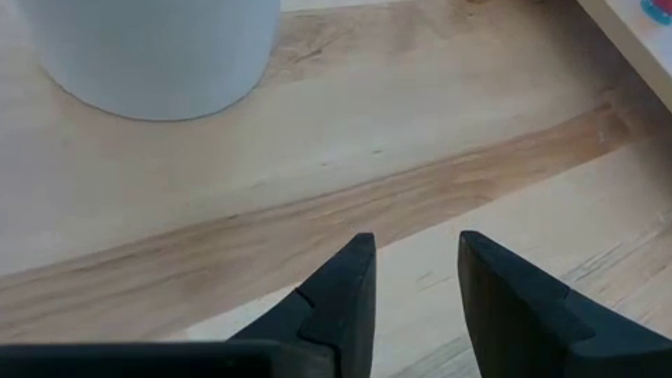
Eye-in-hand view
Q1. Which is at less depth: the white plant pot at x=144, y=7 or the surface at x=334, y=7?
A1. the white plant pot at x=144, y=7

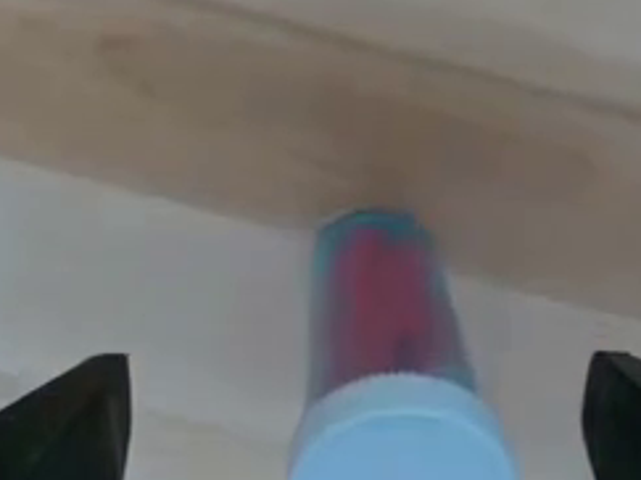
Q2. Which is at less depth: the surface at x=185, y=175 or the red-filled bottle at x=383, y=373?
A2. the red-filled bottle at x=383, y=373

